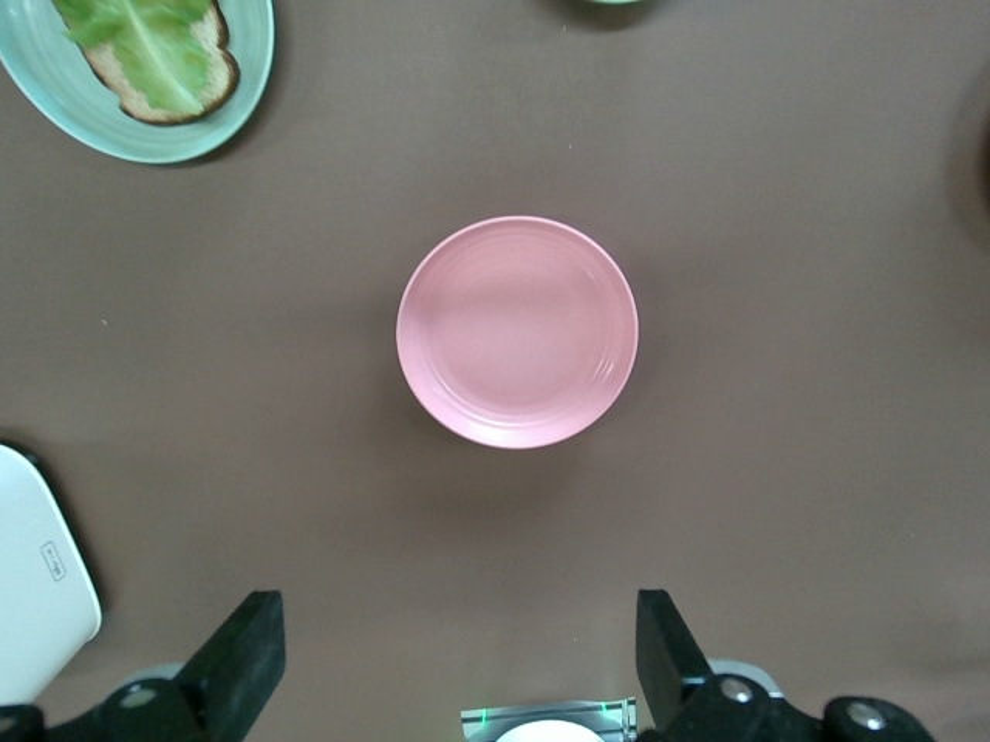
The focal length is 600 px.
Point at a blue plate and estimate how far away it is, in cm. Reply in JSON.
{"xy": [47, 65], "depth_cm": 43.2}
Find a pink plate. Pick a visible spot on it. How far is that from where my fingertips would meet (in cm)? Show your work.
Where the fingertips would meet: pixel (462, 604), depth ≈ 16.4 cm
Pink plate: pixel (517, 331), depth ≈ 51.1 cm
Forward = object depth − fingertip depth = 51.1 − 16.4 = 34.7 cm
Right of the fingertips ≈ 2.5 cm
Down from the fingertips ≈ -10.2 cm
Straight-line distance = √(forward² + right² + down²) = √(34.7² + 2.5² + (-10.2)²) = 36.3 cm
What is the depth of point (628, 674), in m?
0.64
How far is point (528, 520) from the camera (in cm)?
57.4
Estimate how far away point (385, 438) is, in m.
0.55
